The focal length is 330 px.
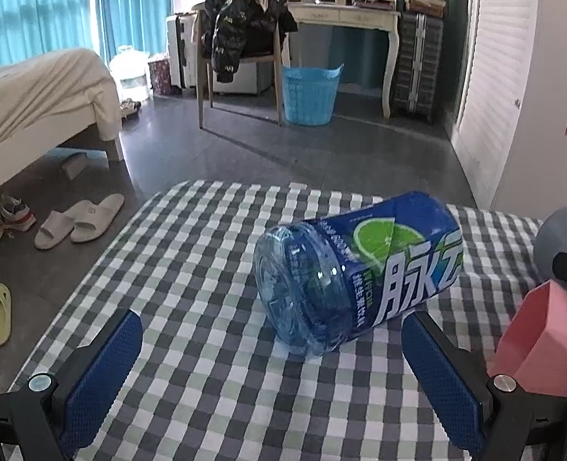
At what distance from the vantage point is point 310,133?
5.834ft

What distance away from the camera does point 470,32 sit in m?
1.40

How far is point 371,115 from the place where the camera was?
204.7cm

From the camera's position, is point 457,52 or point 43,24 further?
point 43,24

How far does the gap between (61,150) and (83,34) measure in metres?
1.96

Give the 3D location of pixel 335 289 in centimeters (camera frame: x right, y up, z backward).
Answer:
(2.3, -2.6, -14.5)

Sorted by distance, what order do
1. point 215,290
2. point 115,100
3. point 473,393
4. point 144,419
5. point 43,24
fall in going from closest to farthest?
point 473,393
point 144,419
point 215,290
point 115,100
point 43,24

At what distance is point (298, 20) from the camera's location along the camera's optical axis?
71.33 inches

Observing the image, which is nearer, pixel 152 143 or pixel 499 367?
pixel 499 367

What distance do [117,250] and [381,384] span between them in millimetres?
210

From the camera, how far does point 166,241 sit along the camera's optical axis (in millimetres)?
251

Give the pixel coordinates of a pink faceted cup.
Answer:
[566, 354]

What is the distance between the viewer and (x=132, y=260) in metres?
0.23

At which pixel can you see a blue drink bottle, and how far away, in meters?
(360, 272), 0.147 meters

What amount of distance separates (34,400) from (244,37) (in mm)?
1636

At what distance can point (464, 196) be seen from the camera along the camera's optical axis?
1.32 meters

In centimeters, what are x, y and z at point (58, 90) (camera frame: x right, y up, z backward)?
(-87.9, 54.5, -100.8)

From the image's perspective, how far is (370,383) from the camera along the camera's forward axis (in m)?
0.17

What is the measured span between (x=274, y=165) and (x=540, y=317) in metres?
1.40
